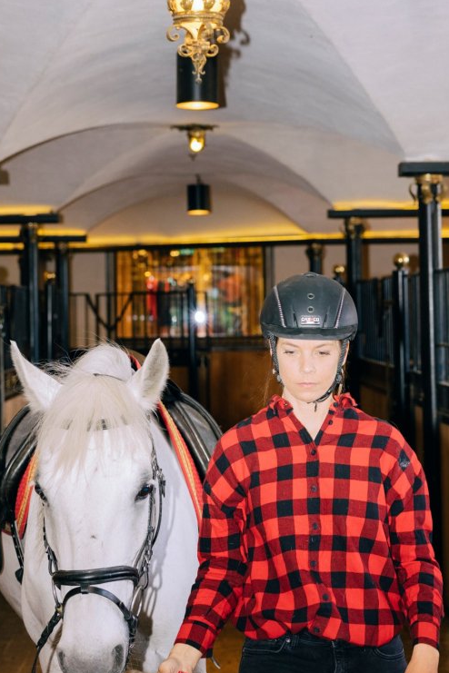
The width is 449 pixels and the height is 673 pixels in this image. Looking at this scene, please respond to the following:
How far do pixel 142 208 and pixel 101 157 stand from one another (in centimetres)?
593

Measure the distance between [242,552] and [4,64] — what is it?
12.6ft

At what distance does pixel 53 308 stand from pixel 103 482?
7.85 metres

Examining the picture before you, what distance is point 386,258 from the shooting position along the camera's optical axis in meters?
15.4

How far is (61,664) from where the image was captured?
207cm

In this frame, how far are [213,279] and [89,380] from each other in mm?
13276

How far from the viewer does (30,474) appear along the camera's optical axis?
278cm

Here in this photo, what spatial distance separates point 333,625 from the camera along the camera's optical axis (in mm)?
1950

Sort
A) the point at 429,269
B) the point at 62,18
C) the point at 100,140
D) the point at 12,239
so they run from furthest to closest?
the point at 12,239, the point at 100,140, the point at 429,269, the point at 62,18

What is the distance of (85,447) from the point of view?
2.17 meters

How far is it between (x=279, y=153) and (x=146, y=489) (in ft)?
24.7

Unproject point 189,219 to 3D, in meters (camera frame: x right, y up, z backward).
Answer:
(-0.50, 1.67, -15.22)

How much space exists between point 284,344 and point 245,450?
0.21 meters

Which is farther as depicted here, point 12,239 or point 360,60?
point 12,239

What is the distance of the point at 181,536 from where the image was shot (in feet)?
9.11

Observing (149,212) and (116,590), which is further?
(149,212)

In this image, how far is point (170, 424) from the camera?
9.21 feet

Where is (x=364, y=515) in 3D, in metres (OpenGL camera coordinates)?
(0.25, -0.32, -1.96)

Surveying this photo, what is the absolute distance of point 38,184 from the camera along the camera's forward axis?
9701mm

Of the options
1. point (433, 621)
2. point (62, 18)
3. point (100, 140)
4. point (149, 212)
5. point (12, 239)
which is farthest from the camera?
point (149, 212)

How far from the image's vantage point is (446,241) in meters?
14.1

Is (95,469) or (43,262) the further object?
(43,262)

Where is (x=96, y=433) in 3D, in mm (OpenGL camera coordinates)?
(-262, -199, -2212)
